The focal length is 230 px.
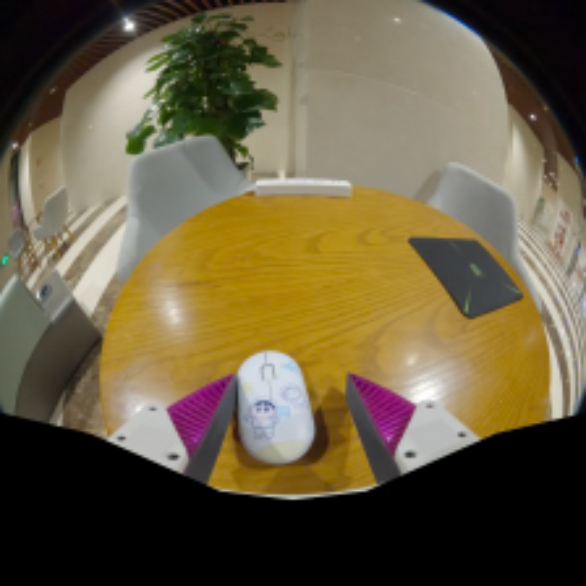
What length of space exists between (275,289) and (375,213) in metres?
0.311

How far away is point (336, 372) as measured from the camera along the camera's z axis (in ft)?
0.691

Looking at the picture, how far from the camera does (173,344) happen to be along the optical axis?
229 mm

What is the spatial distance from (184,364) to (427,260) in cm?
39.0

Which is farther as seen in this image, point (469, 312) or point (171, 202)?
point (171, 202)

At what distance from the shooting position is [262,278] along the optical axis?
0.305 metres

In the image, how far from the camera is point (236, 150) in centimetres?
156.7

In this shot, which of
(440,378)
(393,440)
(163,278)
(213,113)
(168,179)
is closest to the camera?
(393,440)

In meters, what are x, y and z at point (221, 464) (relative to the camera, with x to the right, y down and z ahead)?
(-0.061, 0.146, 0.144)

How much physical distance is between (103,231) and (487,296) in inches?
134.38

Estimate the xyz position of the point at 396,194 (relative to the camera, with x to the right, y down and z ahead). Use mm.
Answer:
(292, -276, 562)

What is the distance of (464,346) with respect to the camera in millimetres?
222

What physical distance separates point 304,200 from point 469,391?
0.480 metres

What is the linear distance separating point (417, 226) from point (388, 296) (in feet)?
0.838

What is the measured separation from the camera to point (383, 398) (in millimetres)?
114

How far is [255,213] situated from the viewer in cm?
44.6

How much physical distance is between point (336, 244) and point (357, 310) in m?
0.139

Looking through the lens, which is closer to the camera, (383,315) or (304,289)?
(383,315)

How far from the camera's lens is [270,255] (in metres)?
0.342

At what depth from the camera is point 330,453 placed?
15.4 centimetres

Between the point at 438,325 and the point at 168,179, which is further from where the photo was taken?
the point at 168,179

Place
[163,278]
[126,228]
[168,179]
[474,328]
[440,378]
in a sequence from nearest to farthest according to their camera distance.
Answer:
[440,378], [474,328], [163,278], [126,228], [168,179]

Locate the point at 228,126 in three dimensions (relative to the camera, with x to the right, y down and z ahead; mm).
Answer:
(-379, -971, 1043)
